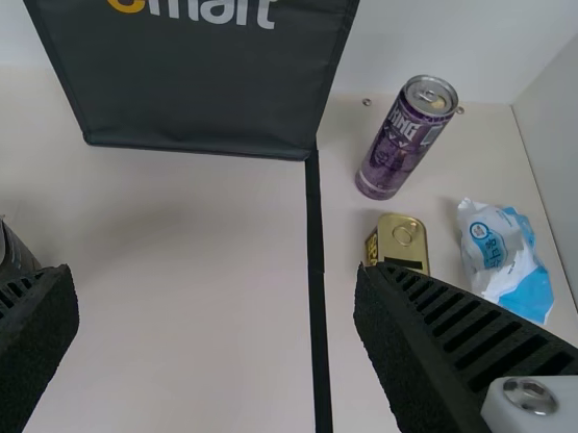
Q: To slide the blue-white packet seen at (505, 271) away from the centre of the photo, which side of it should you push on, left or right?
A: left
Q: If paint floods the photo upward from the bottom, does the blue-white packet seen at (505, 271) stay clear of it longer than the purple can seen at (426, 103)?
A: no
